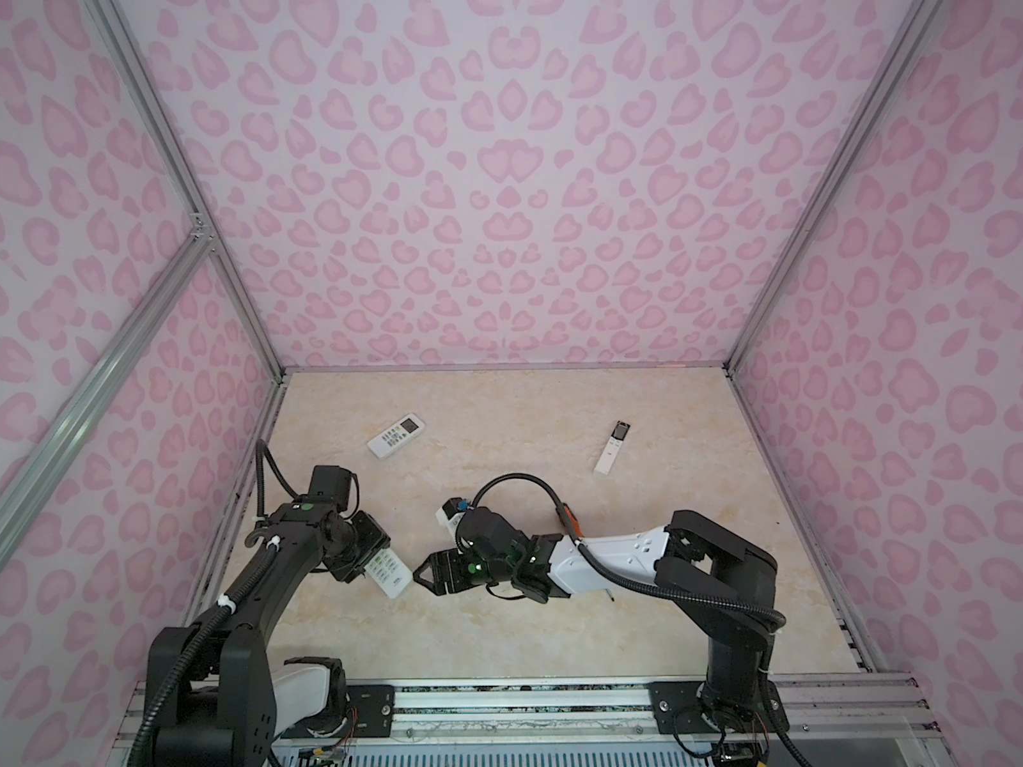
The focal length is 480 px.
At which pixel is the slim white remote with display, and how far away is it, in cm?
(614, 442), 106.0 cm
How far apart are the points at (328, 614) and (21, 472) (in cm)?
48.8
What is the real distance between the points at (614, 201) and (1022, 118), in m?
0.546
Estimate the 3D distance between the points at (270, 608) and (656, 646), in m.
0.643
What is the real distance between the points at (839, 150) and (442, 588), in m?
1.036
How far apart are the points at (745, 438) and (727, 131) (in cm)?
63.7
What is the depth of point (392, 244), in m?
1.004
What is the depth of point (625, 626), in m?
0.836
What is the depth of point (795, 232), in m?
0.983
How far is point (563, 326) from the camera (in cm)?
117.7
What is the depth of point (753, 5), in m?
0.727
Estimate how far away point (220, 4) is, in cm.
70.9
